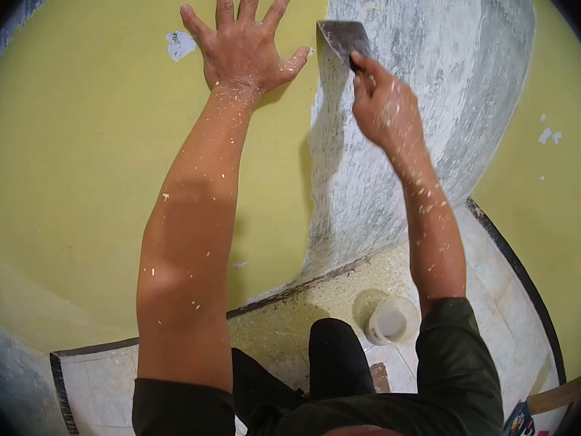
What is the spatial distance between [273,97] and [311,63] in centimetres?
8.0

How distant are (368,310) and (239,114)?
0.992 metres

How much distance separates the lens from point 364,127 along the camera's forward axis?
225 millimetres

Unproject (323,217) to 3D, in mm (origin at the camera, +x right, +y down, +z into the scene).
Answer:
(88, -1, 598)

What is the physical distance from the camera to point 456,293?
22.7 cm

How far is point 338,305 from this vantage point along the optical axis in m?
0.964

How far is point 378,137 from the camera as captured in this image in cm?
21.8

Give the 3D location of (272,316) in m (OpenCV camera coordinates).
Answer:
(-0.080, 0.438, 0.921)

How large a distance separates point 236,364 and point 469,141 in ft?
4.631

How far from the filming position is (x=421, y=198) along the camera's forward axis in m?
0.218

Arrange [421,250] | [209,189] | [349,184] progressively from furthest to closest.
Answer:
[349,184], [421,250], [209,189]

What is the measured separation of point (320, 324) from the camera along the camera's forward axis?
2.268 ft

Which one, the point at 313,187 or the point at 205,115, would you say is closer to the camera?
the point at 205,115

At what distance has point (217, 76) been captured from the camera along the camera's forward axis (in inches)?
8.55

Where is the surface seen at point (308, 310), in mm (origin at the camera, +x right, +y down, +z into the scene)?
(82, 416, 946)

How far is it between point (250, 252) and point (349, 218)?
0.316 meters

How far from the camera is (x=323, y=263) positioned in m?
0.852

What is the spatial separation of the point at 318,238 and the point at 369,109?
502 mm

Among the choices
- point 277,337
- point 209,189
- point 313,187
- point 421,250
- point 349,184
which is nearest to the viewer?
point 209,189

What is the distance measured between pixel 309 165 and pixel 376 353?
87.7 centimetres

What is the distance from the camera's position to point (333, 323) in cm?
67.9

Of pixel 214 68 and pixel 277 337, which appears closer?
pixel 214 68
